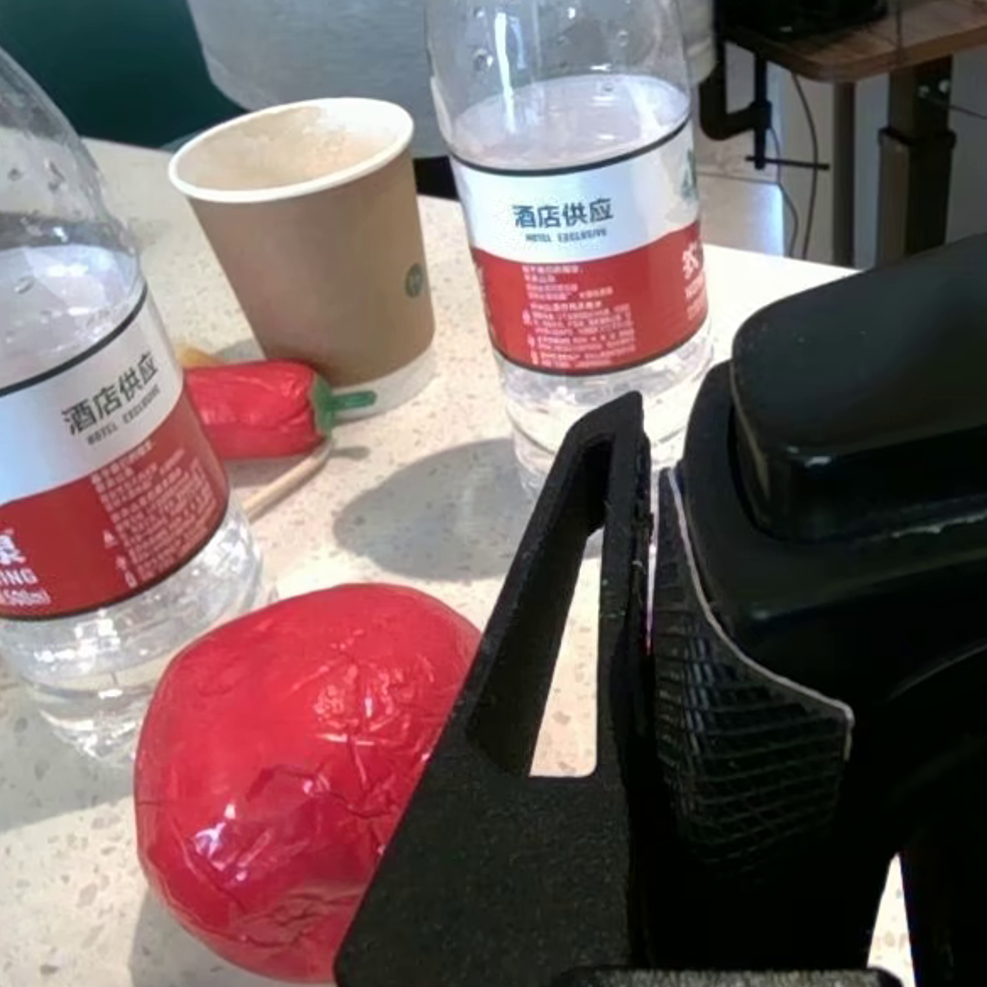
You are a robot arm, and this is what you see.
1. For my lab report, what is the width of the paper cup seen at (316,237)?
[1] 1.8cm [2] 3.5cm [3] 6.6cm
3
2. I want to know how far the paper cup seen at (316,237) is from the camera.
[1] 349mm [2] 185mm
1
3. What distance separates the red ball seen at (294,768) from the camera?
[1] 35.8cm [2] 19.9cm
2
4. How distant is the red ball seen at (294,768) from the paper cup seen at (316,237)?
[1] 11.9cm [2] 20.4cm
2
